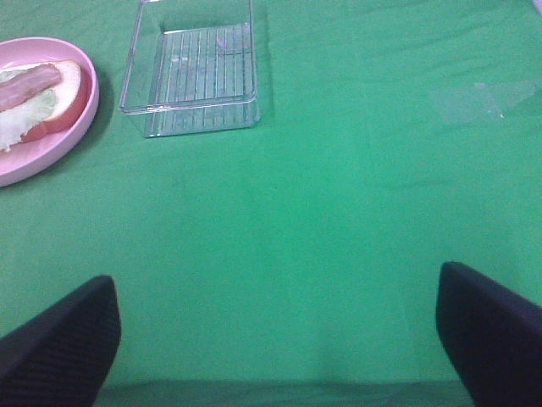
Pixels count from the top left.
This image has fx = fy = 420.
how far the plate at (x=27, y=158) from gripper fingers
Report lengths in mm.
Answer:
395 mm.
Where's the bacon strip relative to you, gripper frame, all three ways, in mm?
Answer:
Left 235 mm / up 21 mm / forward 371 mm.
